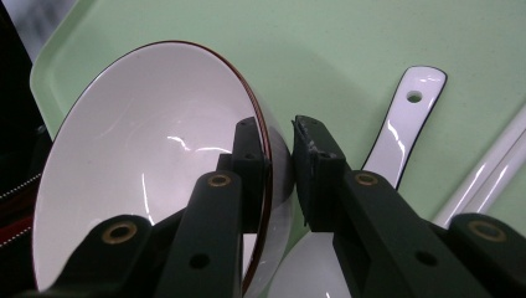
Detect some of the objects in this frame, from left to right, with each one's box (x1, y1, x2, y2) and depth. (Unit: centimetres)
1. white spoon: [268, 67, 447, 298]; 12.1 cm
2. white chopstick: [433, 104, 526, 227]; 10.2 cm
3. white chopstick: [463, 132, 526, 214]; 10.0 cm

